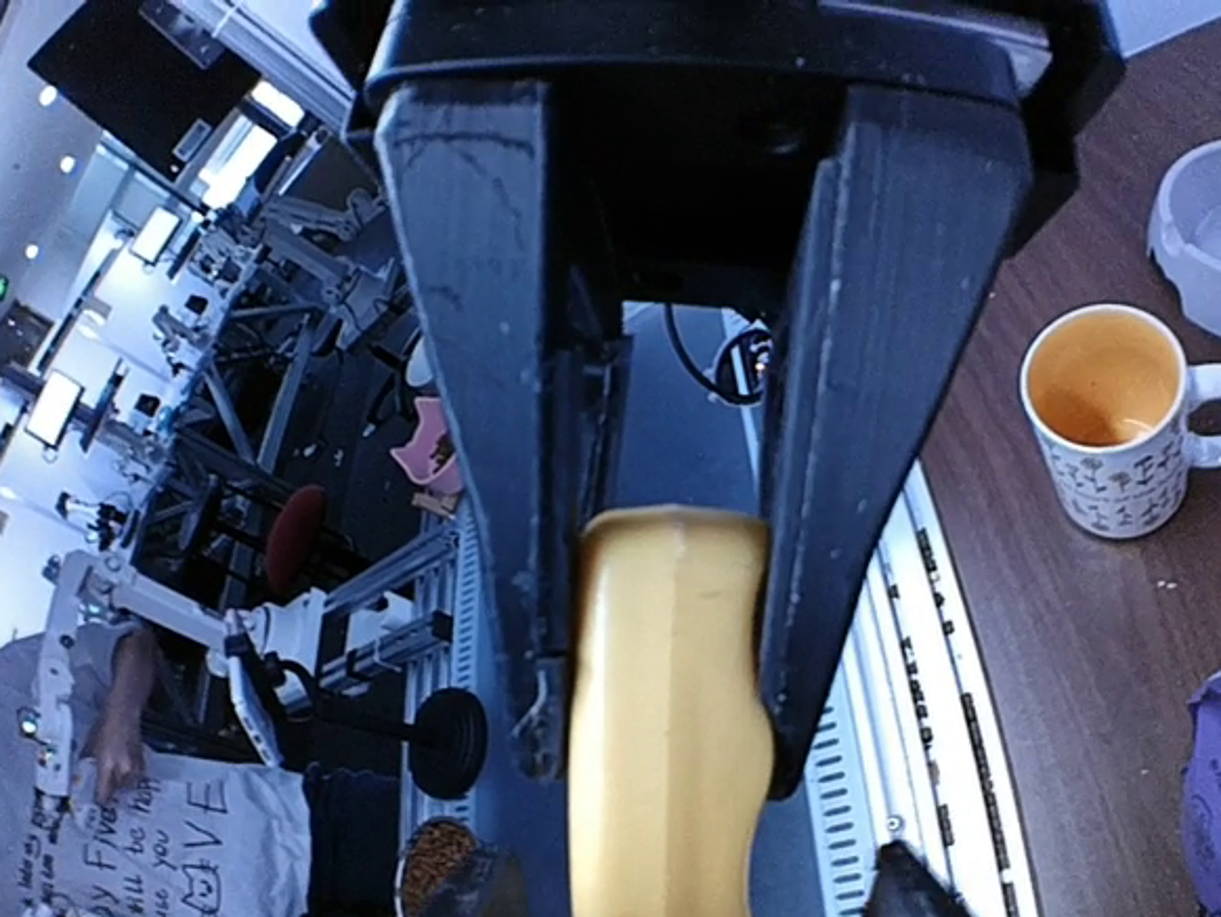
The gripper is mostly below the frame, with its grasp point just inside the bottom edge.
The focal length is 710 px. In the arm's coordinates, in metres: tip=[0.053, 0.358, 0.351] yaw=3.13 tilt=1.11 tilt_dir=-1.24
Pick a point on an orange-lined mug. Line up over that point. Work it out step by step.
Orange-lined mug: pixel (1112, 389)
Going straight down, the gripper lands at: (693, 879)
Error right in the image ≈ 0.118 m
Error up in the image ≈ 0.245 m
Image right, in the arm's axes = (cos(yaw), sin(yaw)) = (cos(3.13), sin(3.13)) = (-1.000, 0.012)
Image up, in the arm's axes = (-sin(yaw), cos(yaw)) = (-0.012, -1.000)
Move = error right · image right + error up · image up = 0.118 · (-1.000, 0.012) + 0.245 · (-0.012, -1.000) = (-0.121, -0.244) m
New position = tip + move = (0.053, 0.358) + (-0.121, -0.244) = (-0.068, 0.114) m
Length of the move = √((-0.121)² + (-0.244)²) = 0.272 m
Lined up before moving (within 0.02 m)? 0.272 ≥ 0.02, so no
